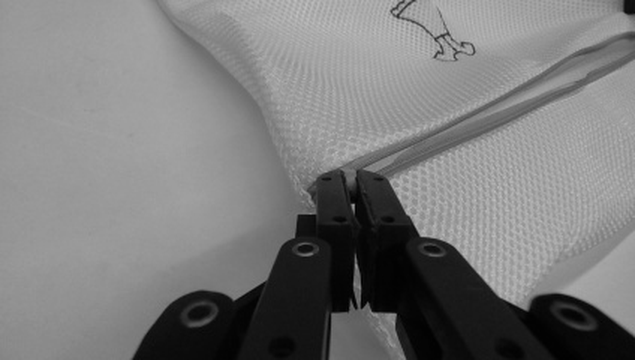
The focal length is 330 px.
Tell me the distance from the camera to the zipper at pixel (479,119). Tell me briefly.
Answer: 214 mm, roughly.
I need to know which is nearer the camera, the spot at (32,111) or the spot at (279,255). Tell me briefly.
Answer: The spot at (279,255) is closest.
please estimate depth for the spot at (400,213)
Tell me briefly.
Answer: Roughly 84 mm.
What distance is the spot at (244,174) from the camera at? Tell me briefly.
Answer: Around 186 mm.
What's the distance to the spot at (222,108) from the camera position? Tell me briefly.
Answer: Approximately 210 mm.
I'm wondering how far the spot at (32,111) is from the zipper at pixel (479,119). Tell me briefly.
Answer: 275 mm or so.
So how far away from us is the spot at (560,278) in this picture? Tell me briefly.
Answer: Its depth is about 185 mm.
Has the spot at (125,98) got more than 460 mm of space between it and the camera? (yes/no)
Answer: No.
